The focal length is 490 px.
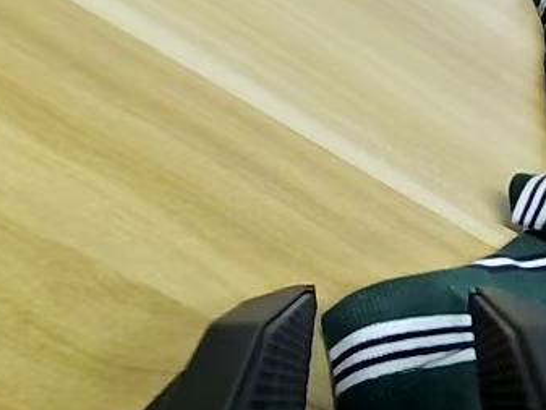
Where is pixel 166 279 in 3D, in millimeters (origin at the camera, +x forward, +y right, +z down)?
(100, -20, 15)

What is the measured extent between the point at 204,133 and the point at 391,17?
0.11 metres

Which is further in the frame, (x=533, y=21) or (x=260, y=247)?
(x=533, y=21)

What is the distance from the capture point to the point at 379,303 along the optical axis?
0.11m

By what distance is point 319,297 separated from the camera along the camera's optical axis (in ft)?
0.34

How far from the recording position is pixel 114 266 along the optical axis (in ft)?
0.32

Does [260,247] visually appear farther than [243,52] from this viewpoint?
No

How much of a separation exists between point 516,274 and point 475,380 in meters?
0.04

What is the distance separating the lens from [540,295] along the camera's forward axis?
12.0 centimetres

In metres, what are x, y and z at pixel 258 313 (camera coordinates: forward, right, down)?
(0.081, -0.002, 0.018)

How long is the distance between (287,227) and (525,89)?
0.14m

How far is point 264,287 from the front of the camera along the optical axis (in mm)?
103

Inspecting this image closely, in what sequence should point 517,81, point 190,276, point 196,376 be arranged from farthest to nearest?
point 517,81, point 190,276, point 196,376

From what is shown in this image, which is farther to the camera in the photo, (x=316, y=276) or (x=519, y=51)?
(x=519, y=51)

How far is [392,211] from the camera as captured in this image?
0.13 meters

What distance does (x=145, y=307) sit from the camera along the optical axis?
3.73 inches

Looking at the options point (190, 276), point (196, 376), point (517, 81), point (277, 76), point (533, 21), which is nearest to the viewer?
point (196, 376)

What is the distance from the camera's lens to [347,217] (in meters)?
0.12

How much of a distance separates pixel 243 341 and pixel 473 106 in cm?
14.3

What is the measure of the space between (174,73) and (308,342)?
8.0 cm

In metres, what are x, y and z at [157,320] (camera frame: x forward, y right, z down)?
(0.094, -0.020, 0.021)

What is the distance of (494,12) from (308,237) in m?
0.19

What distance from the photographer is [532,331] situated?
0.07m
